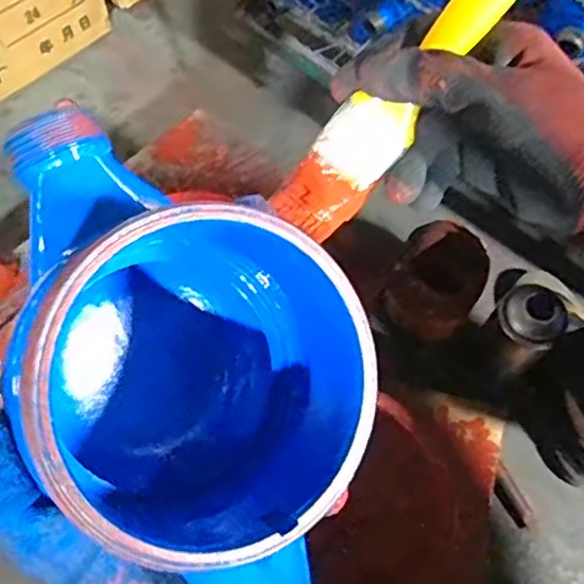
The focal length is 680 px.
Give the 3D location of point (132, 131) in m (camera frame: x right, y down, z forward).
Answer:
(-0.218, -0.221, 0.929)

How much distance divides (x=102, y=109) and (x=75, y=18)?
12.2cm

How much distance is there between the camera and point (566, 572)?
69.2 cm

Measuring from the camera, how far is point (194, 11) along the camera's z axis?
3.398ft

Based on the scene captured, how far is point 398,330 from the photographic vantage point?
2.487 feet

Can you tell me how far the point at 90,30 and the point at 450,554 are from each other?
0.81m

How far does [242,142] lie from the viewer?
0.68 meters

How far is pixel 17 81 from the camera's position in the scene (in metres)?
0.91

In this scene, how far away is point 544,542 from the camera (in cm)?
70.3

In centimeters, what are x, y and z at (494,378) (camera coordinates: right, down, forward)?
(21.9, 9.3, 73.9)

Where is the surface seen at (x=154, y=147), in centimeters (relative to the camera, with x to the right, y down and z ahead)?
(-14.1, -14.9, 69.7)

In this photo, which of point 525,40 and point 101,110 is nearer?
point 525,40

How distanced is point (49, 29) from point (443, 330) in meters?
0.64

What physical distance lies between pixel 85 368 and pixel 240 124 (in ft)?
2.64

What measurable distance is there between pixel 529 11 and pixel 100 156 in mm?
575

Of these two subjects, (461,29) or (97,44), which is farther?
(97,44)

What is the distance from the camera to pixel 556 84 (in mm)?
279

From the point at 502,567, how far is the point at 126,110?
73.6cm

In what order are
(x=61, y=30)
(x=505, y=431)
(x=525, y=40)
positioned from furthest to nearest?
(x=61, y=30) → (x=505, y=431) → (x=525, y=40)

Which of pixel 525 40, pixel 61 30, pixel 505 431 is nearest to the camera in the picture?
pixel 525 40

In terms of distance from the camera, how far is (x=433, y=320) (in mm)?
747

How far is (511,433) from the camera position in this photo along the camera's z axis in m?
0.73
